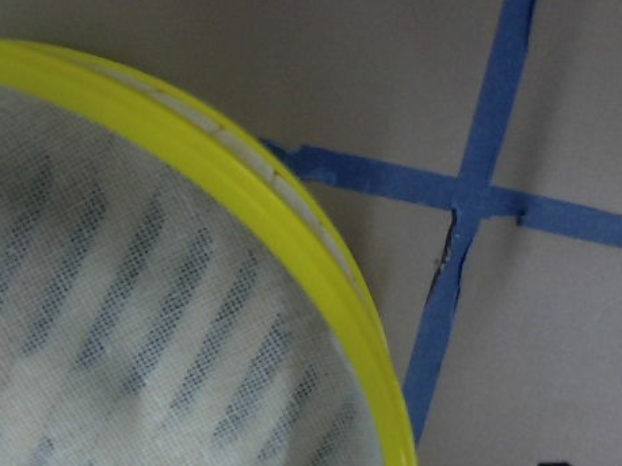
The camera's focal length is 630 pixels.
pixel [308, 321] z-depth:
15 cm.
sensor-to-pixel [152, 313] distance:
16 cm.
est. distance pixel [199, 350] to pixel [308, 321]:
3 cm.
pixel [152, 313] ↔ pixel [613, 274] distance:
13 cm.
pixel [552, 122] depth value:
17 cm.
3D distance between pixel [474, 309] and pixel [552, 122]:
6 cm.
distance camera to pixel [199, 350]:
16 cm.
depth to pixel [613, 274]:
18 cm.
